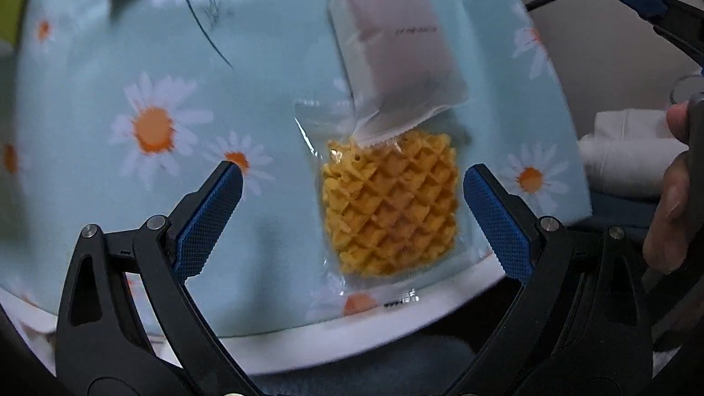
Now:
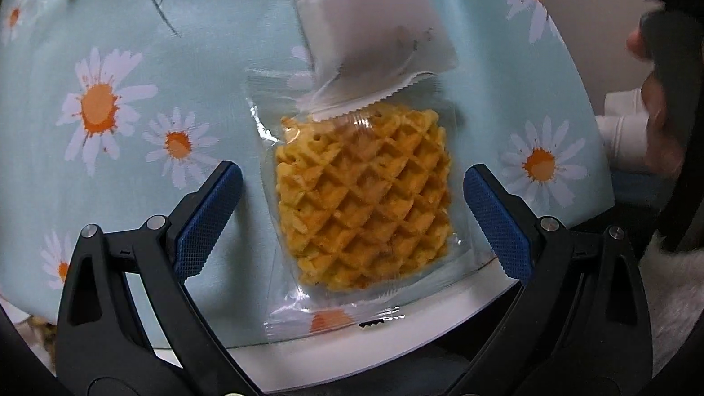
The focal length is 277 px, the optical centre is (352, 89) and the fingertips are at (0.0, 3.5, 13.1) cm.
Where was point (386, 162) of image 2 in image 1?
[410, 177]
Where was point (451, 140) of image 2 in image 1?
[459, 158]
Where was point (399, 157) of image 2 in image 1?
[420, 173]
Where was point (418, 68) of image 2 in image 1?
[438, 102]
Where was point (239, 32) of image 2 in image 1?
[286, 64]
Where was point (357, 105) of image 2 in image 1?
[391, 134]
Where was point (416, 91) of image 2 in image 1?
[434, 119]
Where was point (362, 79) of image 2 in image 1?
[396, 114]
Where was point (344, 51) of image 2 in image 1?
[383, 91]
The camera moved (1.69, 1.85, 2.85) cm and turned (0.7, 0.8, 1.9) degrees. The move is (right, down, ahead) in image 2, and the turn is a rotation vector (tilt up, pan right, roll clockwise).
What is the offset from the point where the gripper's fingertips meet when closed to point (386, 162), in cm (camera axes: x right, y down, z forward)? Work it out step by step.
In image 1: (410, 177)
Lens distortion: too large to triangulate
Depth ≈ 11.1 cm
Right of the camera = (x - centre x) · depth / focal length = (386 - 352) · 11.1 / 277 = 1.4 cm
Down from the camera = (y - centre y) · depth / focal length = (162 - 89) · 11.1 / 277 = 2.9 cm
Offset = (right, down, depth) - fingertips = (1.4, 2.9, 11.1) - (0.0, 3.5, 13.1) = (1.4, -0.6, -2.0) cm
Between the fingers? yes
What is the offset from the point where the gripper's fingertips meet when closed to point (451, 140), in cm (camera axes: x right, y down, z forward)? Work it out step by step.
In image 1: (459, 158)
Lens distortion: too large to triangulate
Depth ≈ 14.4 cm
Right of the camera ≈ 5.5 cm
Down from the camera ≈ 2.8 cm
Offset = (right, down, depth) - fingertips = (5.5, 2.8, 14.4) - (0.0, 3.5, 13.1) = (5.5, -0.7, 1.3) cm
Between the fingers? no
